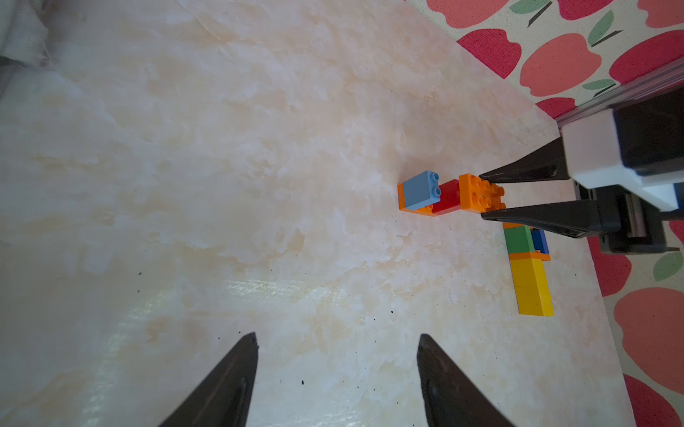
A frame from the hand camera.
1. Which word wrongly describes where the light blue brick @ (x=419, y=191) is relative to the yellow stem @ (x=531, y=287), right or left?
Right
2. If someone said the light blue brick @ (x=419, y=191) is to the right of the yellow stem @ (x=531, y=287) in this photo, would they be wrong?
Yes
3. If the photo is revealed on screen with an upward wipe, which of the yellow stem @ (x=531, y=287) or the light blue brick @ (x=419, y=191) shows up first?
The yellow stem
